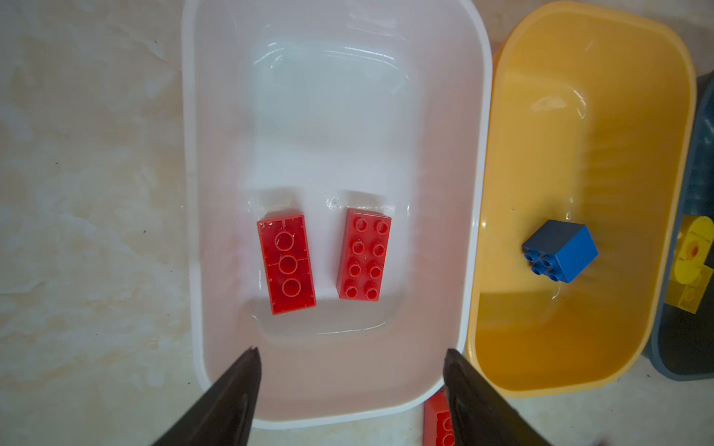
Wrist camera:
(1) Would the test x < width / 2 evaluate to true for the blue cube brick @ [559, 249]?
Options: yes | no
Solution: no
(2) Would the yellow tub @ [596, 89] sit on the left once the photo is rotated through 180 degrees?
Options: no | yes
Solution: yes
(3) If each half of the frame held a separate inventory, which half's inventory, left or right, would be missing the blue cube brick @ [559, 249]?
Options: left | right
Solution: left
